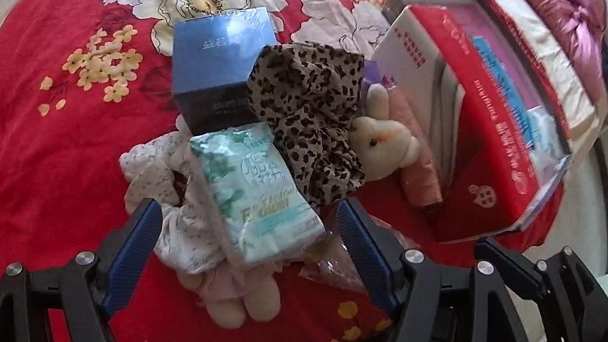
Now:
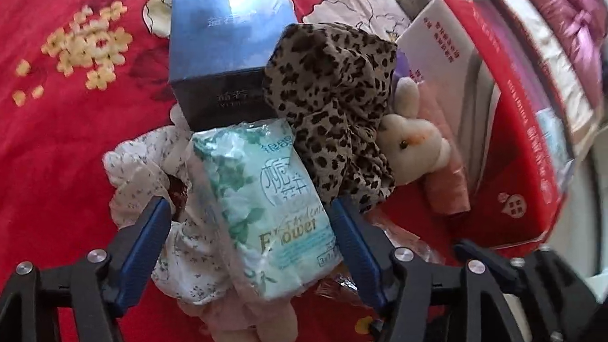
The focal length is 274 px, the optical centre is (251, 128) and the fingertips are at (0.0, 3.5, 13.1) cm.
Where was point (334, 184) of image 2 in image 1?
[305, 175]
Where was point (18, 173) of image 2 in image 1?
[43, 174]
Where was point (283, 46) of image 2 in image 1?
[260, 64]
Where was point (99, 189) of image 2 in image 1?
[115, 184]
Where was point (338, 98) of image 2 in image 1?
[311, 104]
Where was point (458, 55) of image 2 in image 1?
[425, 61]
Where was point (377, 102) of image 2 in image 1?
[346, 106]
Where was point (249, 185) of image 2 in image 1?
[232, 172]
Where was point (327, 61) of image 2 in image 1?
[296, 74]
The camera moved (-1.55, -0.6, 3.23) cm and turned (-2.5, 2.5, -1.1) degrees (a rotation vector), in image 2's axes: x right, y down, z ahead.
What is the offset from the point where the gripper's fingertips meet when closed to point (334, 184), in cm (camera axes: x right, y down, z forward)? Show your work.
In image 1: (305, 175)
Lens distortion: too large to triangulate
Depth ≈ 12.5 cm
Right of the camera ≈ 4.0 cm
Down from the camera ≈ 2.7 cm
Offset = (right, down, depth) - fingertips = (4.0, 2.7, 12.5) - (0.0, 3.5, 13.1) = (4.0, -0.8, -0.6) cm
Is that point where the fingertips would close? maybe
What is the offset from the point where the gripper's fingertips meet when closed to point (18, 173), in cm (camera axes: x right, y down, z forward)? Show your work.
In image 1: (43, 174)
Lens distortion: too large to triangulate
Depth ≈ 14.5 cm
Right of the camera ≈ -17.2 cm
Down from the camera ≈ 3.3 cm
Offset = (right, down, depth) - fingertips = (-17.2, 3.3, 14.5) - (0.0, 3.5, 13.1) = (-17.2, -0.2, 1.4) cm
Is that point where the fingertips would close? no
